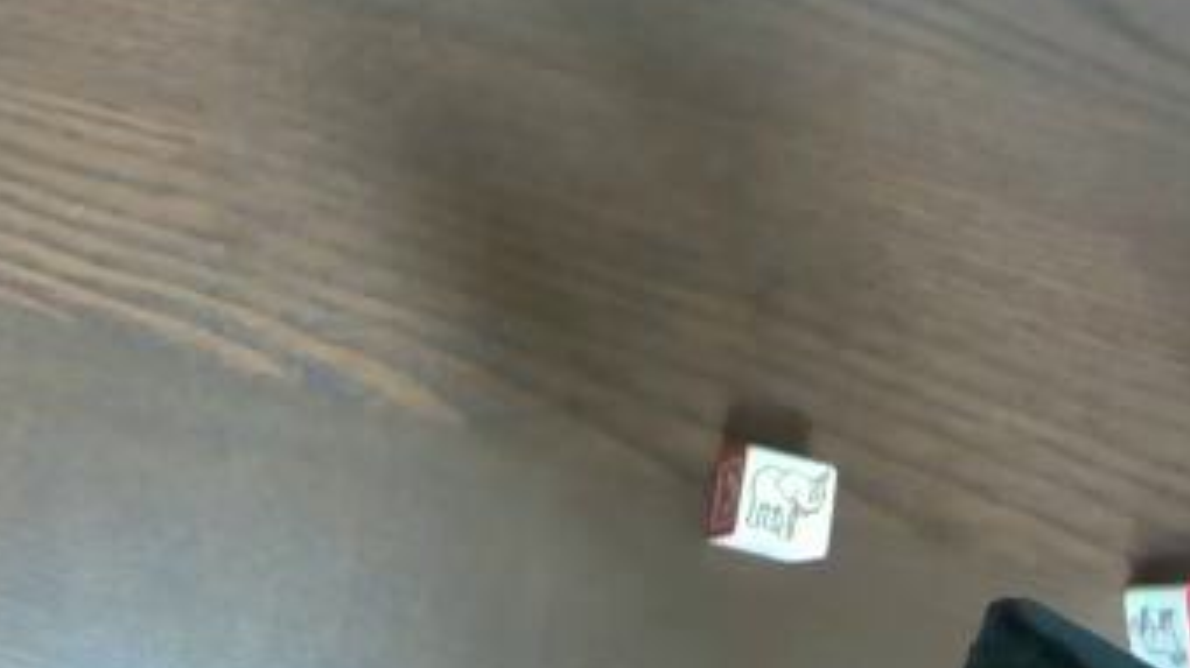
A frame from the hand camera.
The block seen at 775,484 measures 3.7 cm across.
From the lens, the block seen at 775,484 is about 36.3 cm away.
